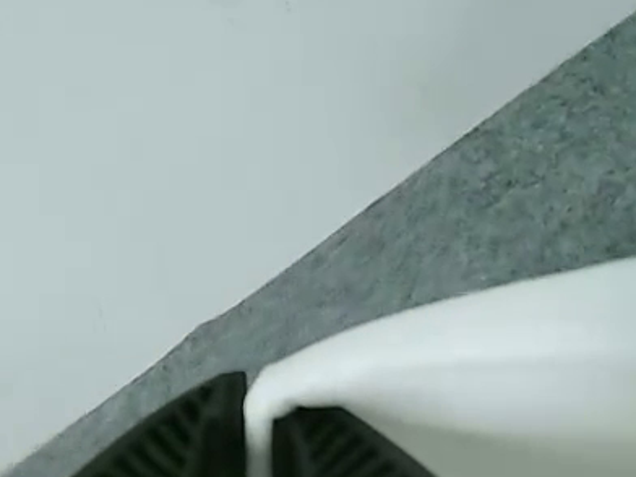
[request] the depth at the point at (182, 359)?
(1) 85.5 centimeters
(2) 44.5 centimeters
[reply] 2
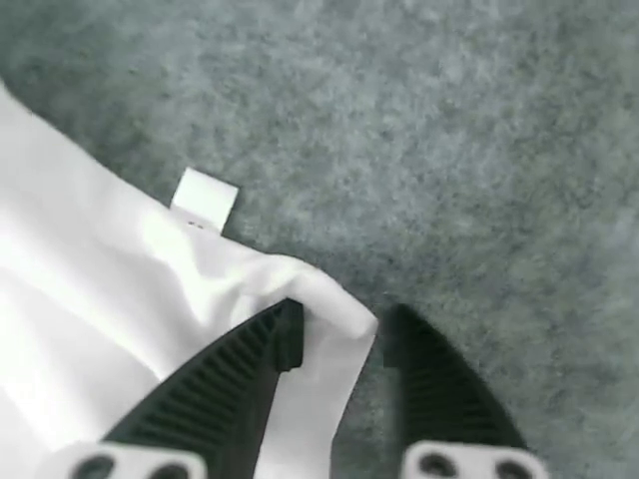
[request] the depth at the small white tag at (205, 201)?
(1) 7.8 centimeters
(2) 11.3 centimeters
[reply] 2
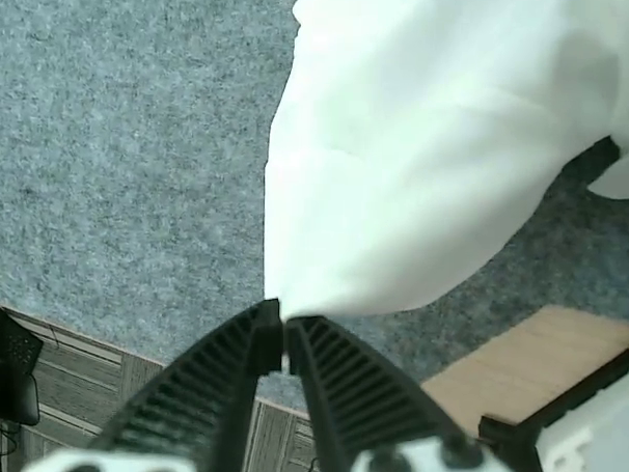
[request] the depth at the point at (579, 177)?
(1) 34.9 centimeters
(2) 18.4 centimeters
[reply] 2
